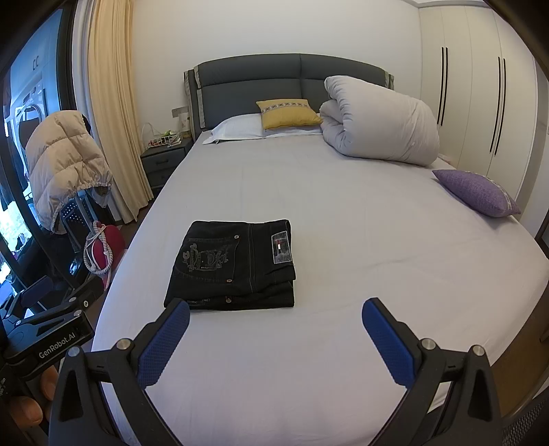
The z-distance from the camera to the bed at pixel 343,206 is 26.9 in.
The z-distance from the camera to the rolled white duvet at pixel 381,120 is 34.8 in.
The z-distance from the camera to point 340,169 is 36.5 in.
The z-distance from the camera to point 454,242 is 20.8 in.
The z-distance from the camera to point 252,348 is 13.3 in.
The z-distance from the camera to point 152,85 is 59.0 in.
